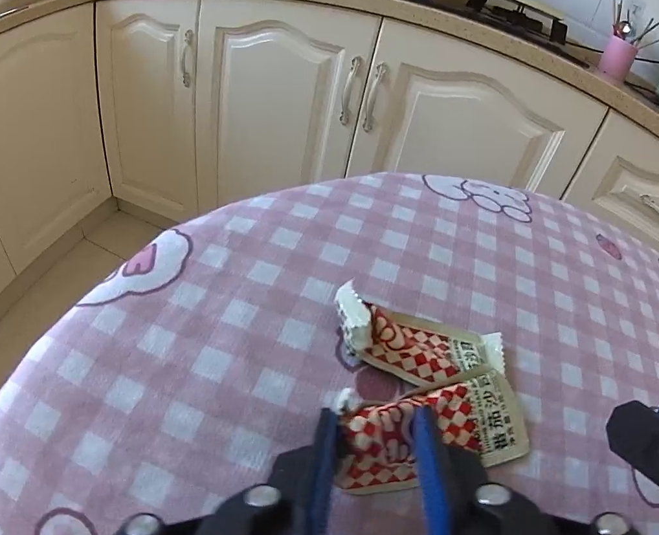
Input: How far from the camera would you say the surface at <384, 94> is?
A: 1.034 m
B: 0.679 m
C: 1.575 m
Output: B: 0.679 m
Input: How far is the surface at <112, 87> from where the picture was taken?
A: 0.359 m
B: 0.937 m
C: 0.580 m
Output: B: 0.937 m
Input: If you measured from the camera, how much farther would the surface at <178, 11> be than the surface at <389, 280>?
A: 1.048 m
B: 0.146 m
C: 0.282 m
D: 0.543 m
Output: D: 0.543 m
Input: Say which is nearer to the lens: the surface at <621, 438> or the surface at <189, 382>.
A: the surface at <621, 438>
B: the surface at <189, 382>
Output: A: the surface at <621, 438>
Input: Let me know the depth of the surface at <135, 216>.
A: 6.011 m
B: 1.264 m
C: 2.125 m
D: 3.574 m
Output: B: 1.264 m
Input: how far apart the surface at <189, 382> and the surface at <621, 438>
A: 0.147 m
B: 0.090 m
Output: A: 0.147 m
